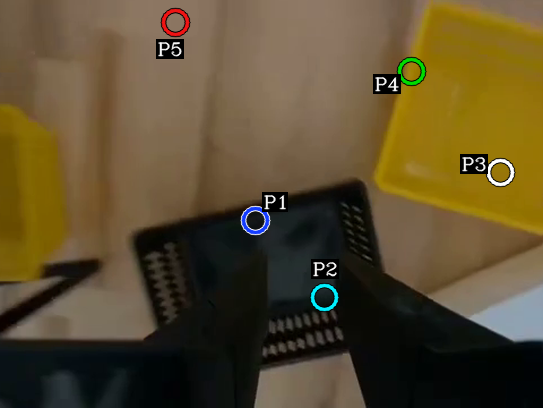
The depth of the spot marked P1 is 288 mm.
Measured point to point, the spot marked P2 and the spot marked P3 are 169 mm apart.
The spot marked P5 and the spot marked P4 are 174 mm apart.
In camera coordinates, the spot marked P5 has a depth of 269 mm.
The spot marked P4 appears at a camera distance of 260 mm.
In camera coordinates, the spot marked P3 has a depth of 283 mm.
